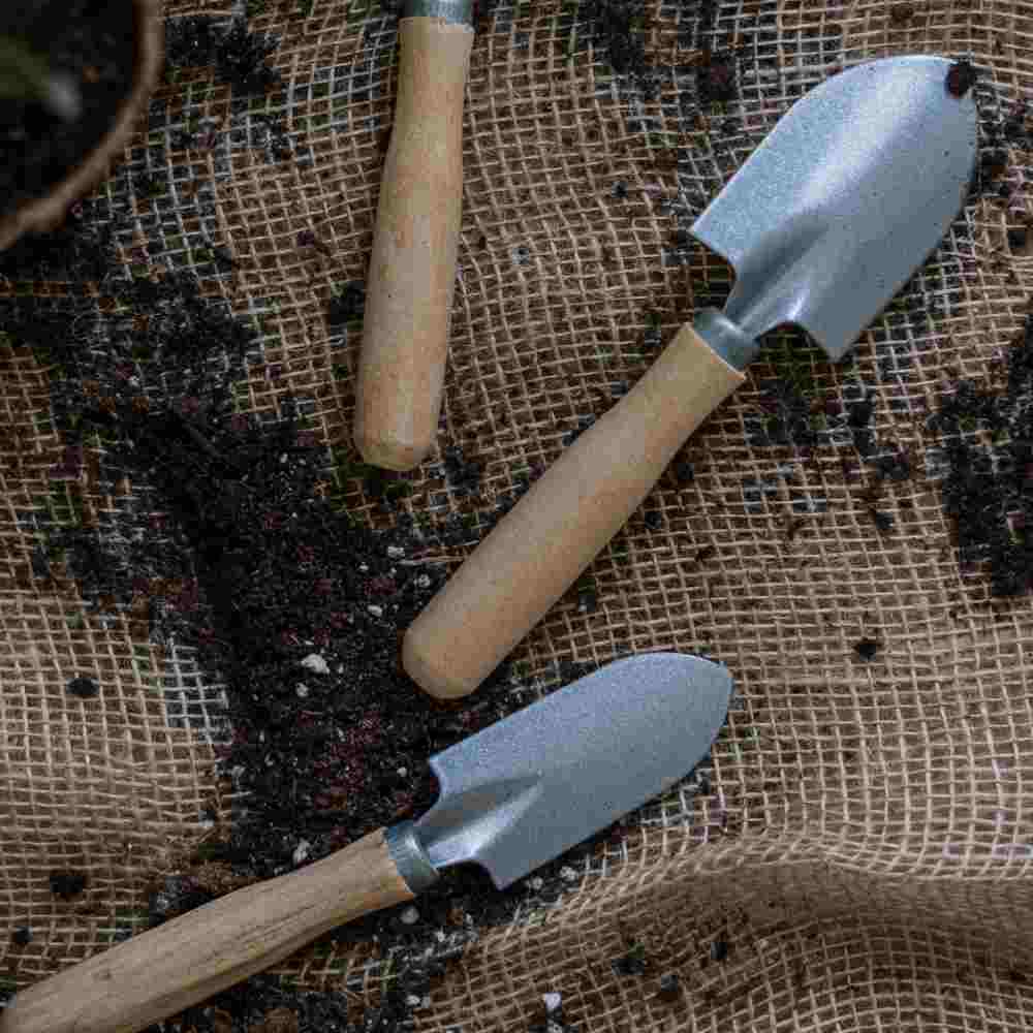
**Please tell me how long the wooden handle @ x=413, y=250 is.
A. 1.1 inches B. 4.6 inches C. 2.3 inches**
B.

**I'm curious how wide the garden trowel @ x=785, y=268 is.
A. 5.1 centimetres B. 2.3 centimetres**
A.

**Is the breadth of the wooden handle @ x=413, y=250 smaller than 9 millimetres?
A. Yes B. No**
B.

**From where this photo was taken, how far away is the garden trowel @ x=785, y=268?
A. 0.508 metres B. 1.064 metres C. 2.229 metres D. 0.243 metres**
A.

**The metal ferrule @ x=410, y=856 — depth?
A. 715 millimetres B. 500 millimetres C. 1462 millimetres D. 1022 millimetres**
B.

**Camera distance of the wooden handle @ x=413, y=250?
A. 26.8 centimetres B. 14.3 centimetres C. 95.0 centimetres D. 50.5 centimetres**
D.

